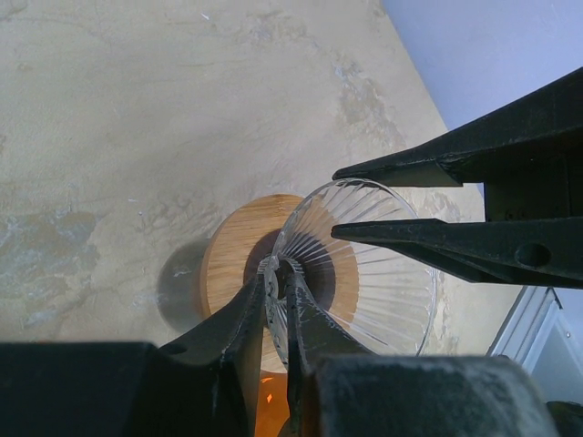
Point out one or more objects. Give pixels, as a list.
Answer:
- ribbed clear glass cone [364, 274]

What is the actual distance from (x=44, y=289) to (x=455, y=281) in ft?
1.583

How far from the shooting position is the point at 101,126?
0.294 meters

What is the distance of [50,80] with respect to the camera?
280 millimetres

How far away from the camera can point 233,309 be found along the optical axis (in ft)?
0.332

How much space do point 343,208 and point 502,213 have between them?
0.255 feet

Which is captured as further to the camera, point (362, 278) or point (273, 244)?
point (362, 278)

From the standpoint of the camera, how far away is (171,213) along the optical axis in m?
0.313

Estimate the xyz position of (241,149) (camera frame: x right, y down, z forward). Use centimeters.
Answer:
(-5.5, -7.3, 36.0)

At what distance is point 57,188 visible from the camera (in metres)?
0.270

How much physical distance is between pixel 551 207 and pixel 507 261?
4.1 centimetres

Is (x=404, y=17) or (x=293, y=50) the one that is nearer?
(x=293, y=50)

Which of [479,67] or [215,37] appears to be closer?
[215,37]

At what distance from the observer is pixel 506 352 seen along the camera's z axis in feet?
1.765

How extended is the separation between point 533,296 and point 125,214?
0.647 meters

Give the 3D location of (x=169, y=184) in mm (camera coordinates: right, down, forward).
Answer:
(-113, -33, 316)

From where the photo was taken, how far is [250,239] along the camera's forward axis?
19.1cm

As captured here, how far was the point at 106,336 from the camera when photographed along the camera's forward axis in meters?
0.272
